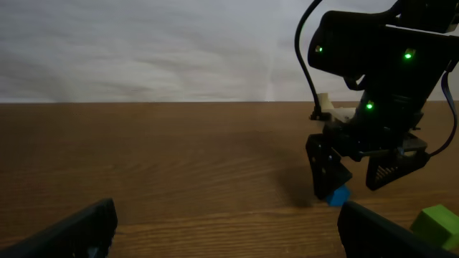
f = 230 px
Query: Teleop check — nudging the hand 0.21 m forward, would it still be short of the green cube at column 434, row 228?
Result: No
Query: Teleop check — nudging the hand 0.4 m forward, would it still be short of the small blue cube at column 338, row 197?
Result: No
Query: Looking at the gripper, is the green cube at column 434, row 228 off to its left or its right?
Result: Right
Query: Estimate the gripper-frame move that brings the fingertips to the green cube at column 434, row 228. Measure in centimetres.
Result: 19.2 cm right / 10.6 cm down / 9.5 cm forward
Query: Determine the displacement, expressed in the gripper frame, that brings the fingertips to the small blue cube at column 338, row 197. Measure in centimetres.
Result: 15.4 cm right / 16.4 cm down / 19.6 cm forward
